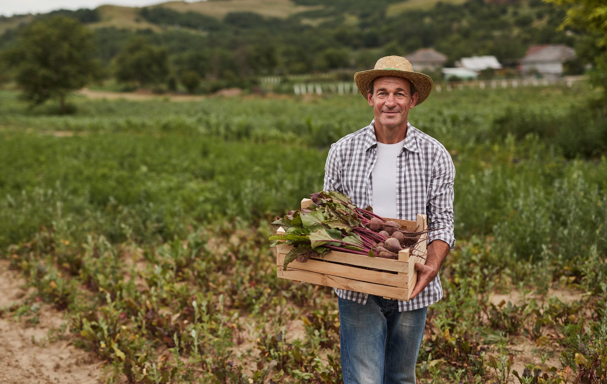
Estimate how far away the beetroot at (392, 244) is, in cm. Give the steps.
Endpoints: (384, 246), (401, 246)
Actual size ≈ 8.0 cm
Apparent size = 401 - 384 = 17 px
Focal length ≈ 420 px
Distance = focal length * actual size / apparent size = 420 * 8.0 / 17 = 197.6 cm
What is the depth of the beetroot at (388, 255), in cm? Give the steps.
Endpoints: (378, 253), (397, 256)
Actual size ≈ 8.5 cm
Apparent size = sqrt((397 - 378)^2 + (256 - 253)^2) = 19 px
Distance = focal length * actual size / apparent size = 420 * 8.5 / 19 = 187.9 cm
